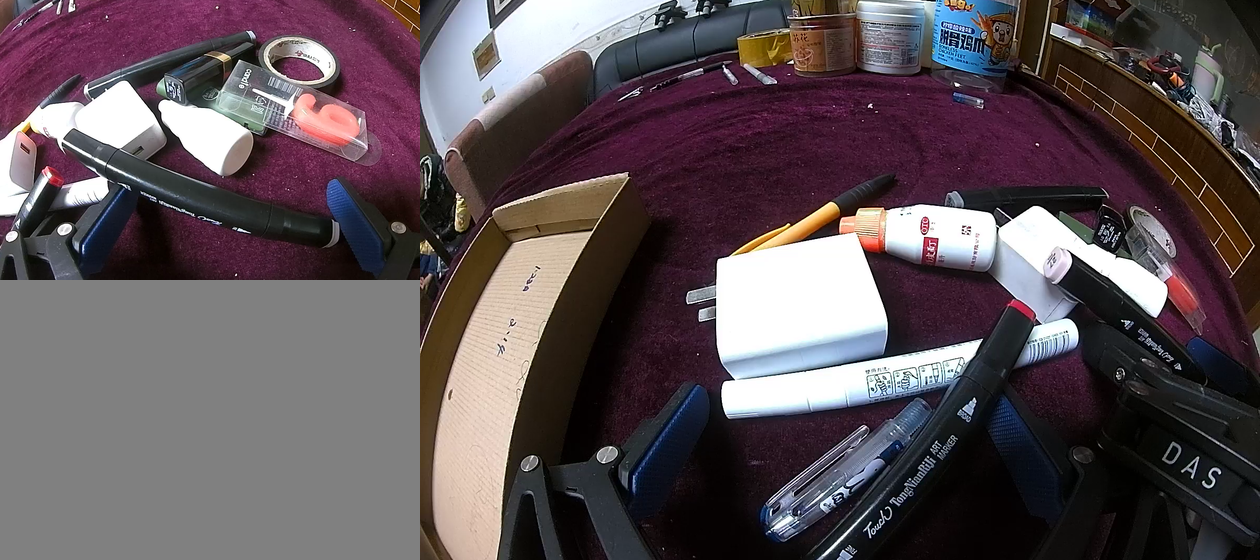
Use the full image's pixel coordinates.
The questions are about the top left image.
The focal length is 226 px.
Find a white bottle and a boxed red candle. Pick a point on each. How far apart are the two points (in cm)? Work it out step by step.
White bottle: at (213, 138), depth ≈ 10.7 cm
Boxed red candle: at (301, 112), depth ≈ 12.1 cm
Offset in the image plane ≈ 4.9 cm
Depth offset = 12.1 − 10.7 = 1.4 cm
Distance = √(offset in the image plane² + depth offset²) = √(4.9² + 1.4²) = 5.1 cm
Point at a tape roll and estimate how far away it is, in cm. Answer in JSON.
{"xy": [299, 61], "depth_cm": 17.2}
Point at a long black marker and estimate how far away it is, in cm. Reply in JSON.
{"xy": [198, 197], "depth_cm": 8.9}
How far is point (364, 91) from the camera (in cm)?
15.1
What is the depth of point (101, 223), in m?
0.069
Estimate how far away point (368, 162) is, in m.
0.117
